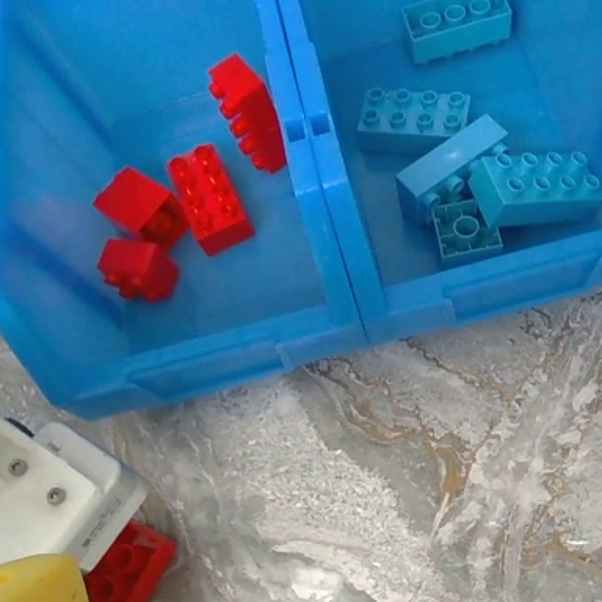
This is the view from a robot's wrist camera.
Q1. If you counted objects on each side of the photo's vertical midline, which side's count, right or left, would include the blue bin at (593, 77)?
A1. right

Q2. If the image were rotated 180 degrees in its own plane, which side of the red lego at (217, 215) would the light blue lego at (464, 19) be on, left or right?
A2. left

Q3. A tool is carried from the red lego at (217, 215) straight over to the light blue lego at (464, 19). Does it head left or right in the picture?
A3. right

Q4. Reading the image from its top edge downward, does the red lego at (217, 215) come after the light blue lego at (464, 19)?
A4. yes

